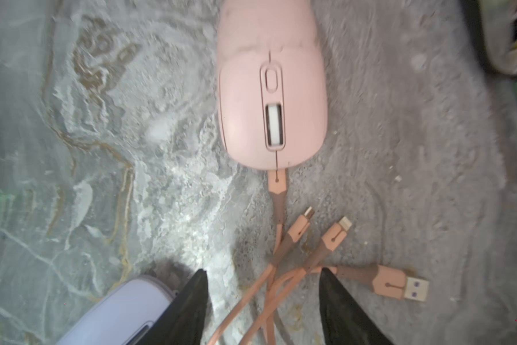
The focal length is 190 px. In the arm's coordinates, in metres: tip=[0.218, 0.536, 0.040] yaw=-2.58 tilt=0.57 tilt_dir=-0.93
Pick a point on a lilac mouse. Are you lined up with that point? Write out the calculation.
Lilac mouse: pixel (119, 311)
Going straight down, the gripper lands at: (267, 263)
Error right in the picture ≈ -0.073 m
Error up in the picture ≈ -0.017 m
Picture right, in the arm's axes = (cos(yaw), sin(yaw)) = (cos(-2.58), sin(-2.58)) = (-0.846, -0.533)
Picture up, in the arm's axes = (-sin(yaw), cos(yaw)) = (0.533, -0.846)
Move = error right × picture right + error up × picture up = -0.073 × (-0.846, -0.533) + (-0.017) × (0.533, -0.846) = (0.053, 0.053) m
Target = tip + move = (0.218, 0.536) + (0.053, 0.053) = (0.271, 0.589) m
Length of the move = √(0.053² + 0.053²) = 0.075 m
Lined up (within 0.02 m)? 0.075 ≥ 0.02, so no
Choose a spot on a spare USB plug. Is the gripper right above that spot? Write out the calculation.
Spare USB plug: pixel (414, 288)
Going straight down, the gripper lands at: (267, 263)
Error right in the picture ≈ 0.082 m
Error up in the picture ≈ -0.009 m
Picture right, in the arm's axes = (cos(yaw), sin(yaw)) = (cos(-2.58), sin(-2.58)) = (-0.846, -0.533)
Picture up, in the arm's axes = (-sin(yaw), cos(yaw)) = (0.533, -0.846)
Move = error right × picture right + error up × picture up = 0.082 × (-0.846, -0.533) + (-0.009) × (0.533, -0.846) = (-0.074, -0.036) m
Target = tip + move = (0.218, 0.536) + (-0.074, -0.036) = (0.144, 0.500) m
Length of the move = √((-0.074)² + (-0.036)²) = 0.082 m
Lined up (within 0.02 m)? 0.082 ≥ 0.02, so no
